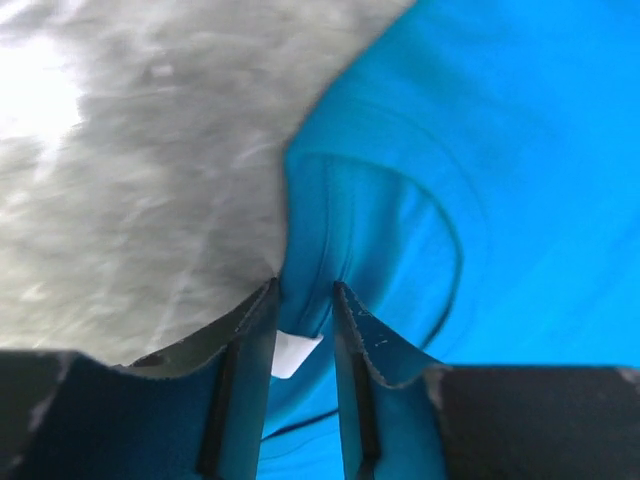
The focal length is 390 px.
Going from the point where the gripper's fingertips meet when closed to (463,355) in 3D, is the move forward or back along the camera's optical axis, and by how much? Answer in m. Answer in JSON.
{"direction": "forward", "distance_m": 0.070}

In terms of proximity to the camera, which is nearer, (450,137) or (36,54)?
(36,54)

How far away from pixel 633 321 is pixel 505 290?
0.151m

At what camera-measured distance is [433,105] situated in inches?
5.09

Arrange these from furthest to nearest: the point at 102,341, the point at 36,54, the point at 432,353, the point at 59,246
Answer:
the point at 432,353 > the point at 102,341 > the point at 59,246 > the point at 36,54

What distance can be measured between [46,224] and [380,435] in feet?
0.355

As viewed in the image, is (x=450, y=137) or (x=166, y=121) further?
(x=450, y=137)

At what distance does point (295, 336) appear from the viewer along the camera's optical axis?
6.18 inches

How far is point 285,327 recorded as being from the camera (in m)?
0.156

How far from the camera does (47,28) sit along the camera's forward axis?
0.290 ft

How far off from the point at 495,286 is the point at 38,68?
19.8 cm

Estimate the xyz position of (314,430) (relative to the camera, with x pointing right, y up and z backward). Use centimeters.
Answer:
(-0.2, -9.9, -20.5)

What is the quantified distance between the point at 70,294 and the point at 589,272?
0.254 m

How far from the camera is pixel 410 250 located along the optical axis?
0.159 m

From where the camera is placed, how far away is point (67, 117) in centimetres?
9.9

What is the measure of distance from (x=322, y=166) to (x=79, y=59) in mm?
71

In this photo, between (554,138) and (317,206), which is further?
(554,138)

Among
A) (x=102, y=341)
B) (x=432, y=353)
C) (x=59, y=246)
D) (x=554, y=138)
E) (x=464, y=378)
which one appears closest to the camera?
(x=464, y=378)

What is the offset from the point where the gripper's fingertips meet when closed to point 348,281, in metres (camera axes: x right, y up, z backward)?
(0.018, 0.002, -0.007)

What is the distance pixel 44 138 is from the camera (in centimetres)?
9.9

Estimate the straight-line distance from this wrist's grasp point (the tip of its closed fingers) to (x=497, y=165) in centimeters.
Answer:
9.0

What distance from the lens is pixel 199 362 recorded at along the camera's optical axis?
73 millimetres

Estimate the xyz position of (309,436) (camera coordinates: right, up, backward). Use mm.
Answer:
(-5, -103, -207)

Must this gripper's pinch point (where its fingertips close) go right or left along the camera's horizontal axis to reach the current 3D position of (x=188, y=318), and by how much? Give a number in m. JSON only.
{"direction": "left", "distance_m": 0.042}

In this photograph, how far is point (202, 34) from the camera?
9.9cm

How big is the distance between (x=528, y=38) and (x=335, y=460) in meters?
0.230

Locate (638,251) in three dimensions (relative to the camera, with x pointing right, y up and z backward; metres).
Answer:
(0.188, -0.005, -0.228)
